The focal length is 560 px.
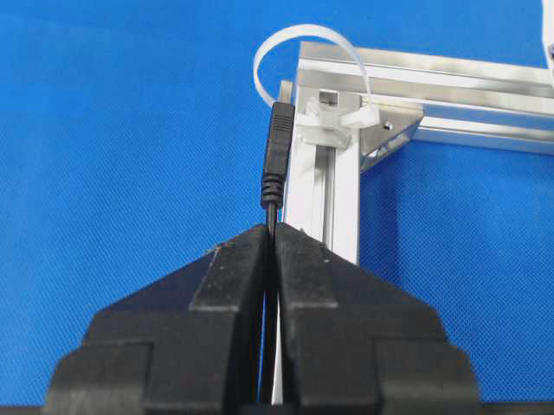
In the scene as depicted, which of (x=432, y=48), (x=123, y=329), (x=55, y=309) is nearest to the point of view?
(x=123, y=329)

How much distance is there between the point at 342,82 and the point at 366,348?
187 millimetres

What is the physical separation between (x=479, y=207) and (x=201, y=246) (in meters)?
0.127

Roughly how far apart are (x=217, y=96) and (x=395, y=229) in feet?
0.352

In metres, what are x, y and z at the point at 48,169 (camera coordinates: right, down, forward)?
(-0.100, -0.020, 0.250)

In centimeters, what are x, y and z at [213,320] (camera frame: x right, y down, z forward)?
(-1.0, 1.7, 9.0)

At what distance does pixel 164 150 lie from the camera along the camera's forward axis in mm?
259

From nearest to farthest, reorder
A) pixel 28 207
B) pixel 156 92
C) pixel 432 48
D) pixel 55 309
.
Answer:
pixel 55 309 → pixel 28 207 → pixel 156 92 → pixel 432 48

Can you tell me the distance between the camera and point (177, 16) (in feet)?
0.985

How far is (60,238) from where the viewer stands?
0.770 ft

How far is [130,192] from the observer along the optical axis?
0.247m

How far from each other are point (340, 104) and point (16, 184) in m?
0.145

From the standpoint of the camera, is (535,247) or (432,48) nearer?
(535,247)

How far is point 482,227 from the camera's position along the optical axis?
0.250m

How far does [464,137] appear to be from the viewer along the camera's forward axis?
0.862ft

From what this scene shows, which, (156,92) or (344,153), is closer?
(344,153)

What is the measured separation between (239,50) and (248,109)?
1.53 inches

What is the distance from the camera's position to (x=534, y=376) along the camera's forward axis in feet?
0.722

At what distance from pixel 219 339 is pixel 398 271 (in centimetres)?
16.3

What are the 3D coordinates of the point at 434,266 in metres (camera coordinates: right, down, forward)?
(0.069, 0.022, 0.240)

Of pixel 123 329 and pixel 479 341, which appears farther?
pixel 479 341

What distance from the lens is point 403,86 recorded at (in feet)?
0.826

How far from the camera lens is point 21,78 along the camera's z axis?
274 mm
